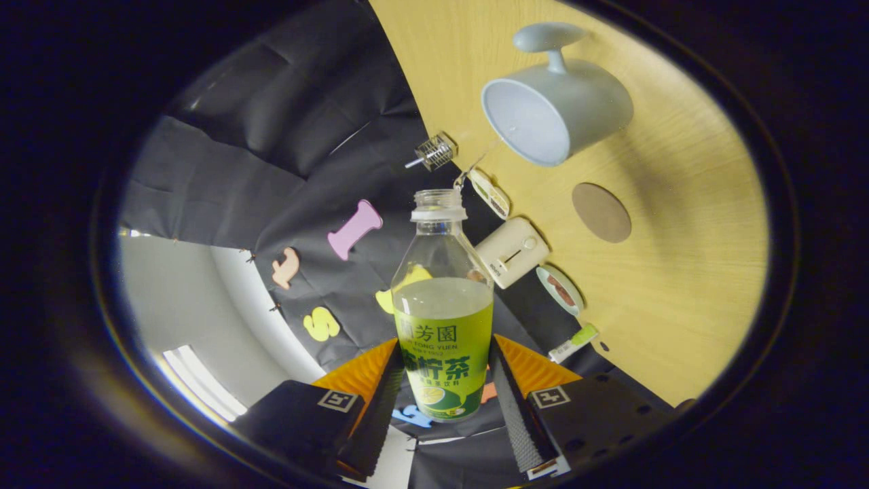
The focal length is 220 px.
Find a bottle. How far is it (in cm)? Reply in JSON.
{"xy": [442, 282], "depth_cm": 11.0}
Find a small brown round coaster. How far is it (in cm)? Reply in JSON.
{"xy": [599, 208], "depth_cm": 27.2}
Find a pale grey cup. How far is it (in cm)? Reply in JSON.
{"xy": [557, 106], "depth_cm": 9.3}
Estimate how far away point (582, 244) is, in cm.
41.7
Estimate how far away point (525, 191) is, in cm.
49.0
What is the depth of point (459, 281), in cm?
11.1
